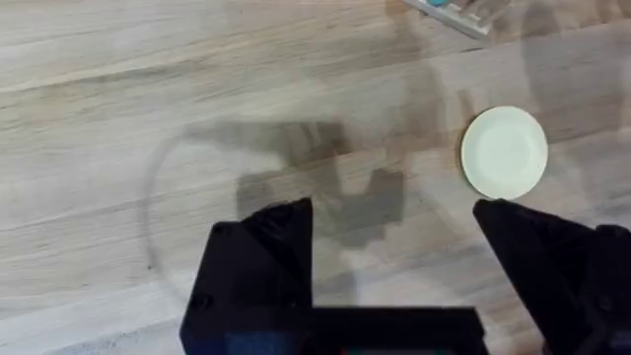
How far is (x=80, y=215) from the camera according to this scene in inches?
15.15

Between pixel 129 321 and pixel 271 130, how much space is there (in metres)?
0.264

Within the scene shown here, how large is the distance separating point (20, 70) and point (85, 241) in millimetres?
188

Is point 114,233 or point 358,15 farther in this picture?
point 358,15

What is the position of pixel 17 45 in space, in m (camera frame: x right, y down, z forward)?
(-0.304, -0.139, 0.369)

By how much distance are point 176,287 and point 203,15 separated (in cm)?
30.3

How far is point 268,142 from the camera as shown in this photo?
1.341 ft

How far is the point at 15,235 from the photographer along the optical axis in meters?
0.377

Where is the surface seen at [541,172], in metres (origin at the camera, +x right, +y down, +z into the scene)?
(0.286, -0.011, 0.448)

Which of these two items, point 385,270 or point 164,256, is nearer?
point 164,256

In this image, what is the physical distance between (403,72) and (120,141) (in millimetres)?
329

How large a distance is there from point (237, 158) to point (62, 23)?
0.226 meters

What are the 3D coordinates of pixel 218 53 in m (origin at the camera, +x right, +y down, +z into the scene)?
(-0.104, -0.141, 0.397)

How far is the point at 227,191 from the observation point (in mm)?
405

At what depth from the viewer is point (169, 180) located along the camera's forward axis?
15.59 inches

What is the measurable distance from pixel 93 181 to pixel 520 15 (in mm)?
536

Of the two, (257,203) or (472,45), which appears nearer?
(257,203)

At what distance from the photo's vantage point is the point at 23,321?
1.255 ft

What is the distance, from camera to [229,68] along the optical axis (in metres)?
0.399

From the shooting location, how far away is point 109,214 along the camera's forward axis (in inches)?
15.32

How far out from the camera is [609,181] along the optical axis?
0.471 m
